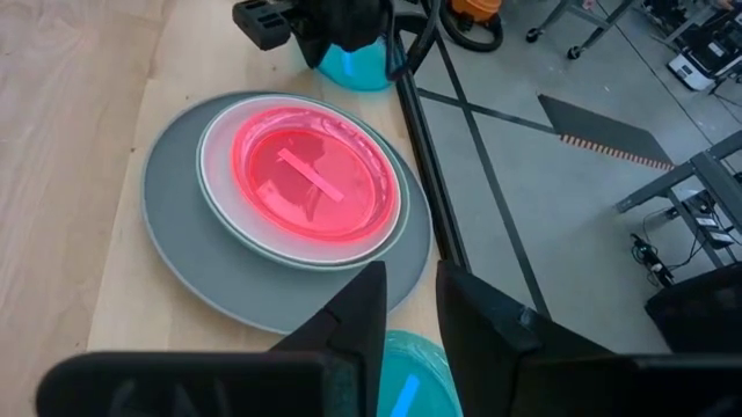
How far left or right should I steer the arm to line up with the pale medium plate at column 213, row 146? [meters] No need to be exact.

left: 0.14 m

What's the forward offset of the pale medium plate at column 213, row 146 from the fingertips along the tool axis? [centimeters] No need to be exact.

21 cm

